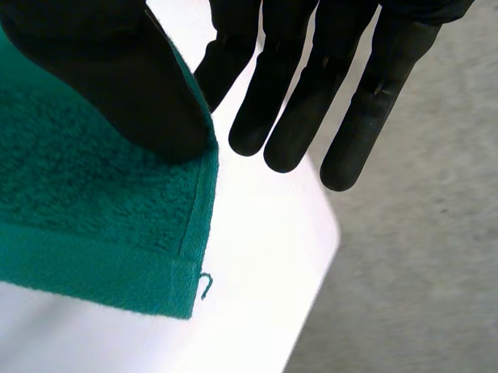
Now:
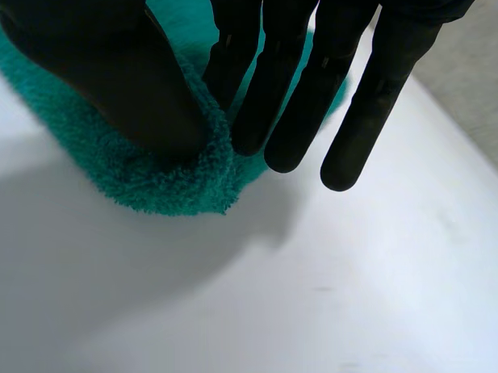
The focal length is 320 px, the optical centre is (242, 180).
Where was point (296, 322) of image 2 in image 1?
out of view
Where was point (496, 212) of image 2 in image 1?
[277, 208]
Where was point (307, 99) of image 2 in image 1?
moved
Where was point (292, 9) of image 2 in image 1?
on the gripper
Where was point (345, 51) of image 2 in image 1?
on the gripper
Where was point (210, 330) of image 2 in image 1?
out of view
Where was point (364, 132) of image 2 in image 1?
on the gripper
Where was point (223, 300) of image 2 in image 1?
out of view
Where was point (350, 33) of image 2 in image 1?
on the gripper
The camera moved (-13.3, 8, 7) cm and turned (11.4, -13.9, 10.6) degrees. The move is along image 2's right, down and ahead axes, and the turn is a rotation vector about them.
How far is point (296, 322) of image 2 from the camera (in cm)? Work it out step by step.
Match in image 1: out of view, so can't triangulate
Depth by eye: about 13.7 cm
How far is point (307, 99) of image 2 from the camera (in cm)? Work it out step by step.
Match in image 1: it moved, so can't triangulate
Depth by eye: about 12.8 cm
